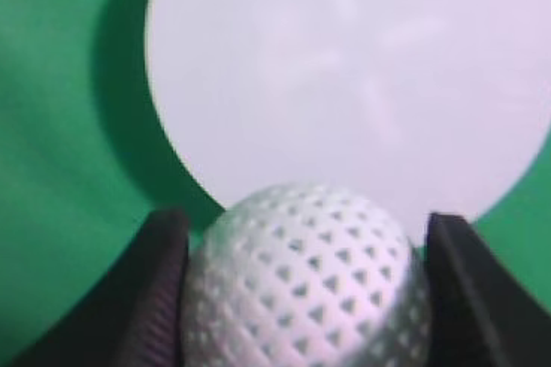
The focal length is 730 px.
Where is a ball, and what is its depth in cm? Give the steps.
Location: (306, 314)
Endpoints: (181, 317), (429, 317)
Size in pixels = 429 − 181 = 248 px
Actual size ≈ 3.4 cm
Depth = focal length × actual size / size in pixels = 730 × 3.4 / 248 = 10.0 cm
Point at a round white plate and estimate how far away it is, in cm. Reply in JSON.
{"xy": [356, 15], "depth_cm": 20.9}
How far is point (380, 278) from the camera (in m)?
0.10
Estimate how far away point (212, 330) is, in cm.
9.9
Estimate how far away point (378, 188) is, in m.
0.21
